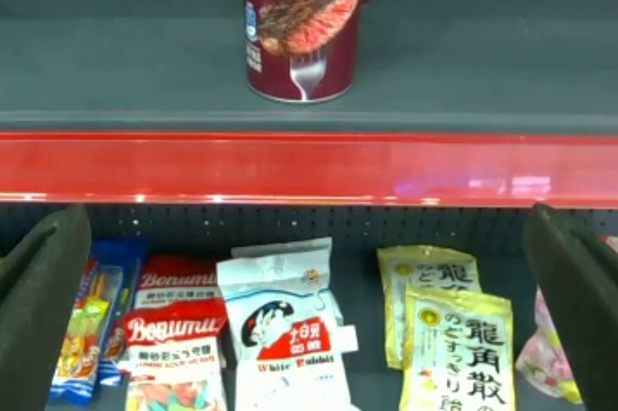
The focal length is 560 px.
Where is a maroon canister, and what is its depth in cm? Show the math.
Pixel: (306, 19)
Opposite edges: (245, 18), (358, 18)
Size in the image = 358 - 245 = 113 px
Real size ≈ 5.9 cm
Depth = focal length × real size / size in the image = 560 × 5.9 / 113 = 29.2 cm
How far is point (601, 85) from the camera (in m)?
0.335
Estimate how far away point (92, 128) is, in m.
0.311
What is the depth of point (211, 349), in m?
0.647
